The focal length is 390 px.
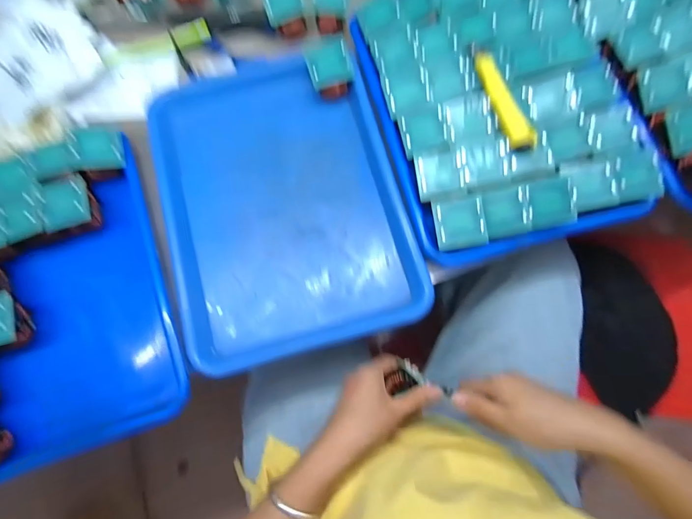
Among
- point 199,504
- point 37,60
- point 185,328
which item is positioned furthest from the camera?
point 199,504

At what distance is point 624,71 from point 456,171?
23.0cm

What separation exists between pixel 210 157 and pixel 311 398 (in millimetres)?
326

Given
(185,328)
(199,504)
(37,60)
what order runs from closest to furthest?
(185,328)
(37,60)
(199,504)

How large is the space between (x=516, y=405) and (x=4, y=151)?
0.610 metres

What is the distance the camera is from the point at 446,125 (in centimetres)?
38.9

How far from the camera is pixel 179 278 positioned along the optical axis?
0.391 m

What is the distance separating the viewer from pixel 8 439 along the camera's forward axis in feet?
1.221

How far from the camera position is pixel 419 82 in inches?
16.08

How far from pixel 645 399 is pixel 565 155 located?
40.8cm

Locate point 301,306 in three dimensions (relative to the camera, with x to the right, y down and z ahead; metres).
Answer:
(-0.047, 0.049, 0.407)

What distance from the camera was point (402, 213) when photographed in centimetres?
39.8

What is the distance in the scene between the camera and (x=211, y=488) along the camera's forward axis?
1.030 m

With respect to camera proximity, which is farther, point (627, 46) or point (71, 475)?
point (71, 475)

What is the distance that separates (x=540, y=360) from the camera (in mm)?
462

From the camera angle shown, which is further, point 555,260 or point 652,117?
point 555,260

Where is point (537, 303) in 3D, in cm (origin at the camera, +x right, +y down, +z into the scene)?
(23.1, 5.4, 46.6)

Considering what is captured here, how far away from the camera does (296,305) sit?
1.339 feet

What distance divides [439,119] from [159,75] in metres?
0.352

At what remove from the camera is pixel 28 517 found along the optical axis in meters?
1.074

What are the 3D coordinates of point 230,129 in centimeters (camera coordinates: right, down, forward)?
(-13.7, -15.6, 46.1)

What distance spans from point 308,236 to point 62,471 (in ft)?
3.764
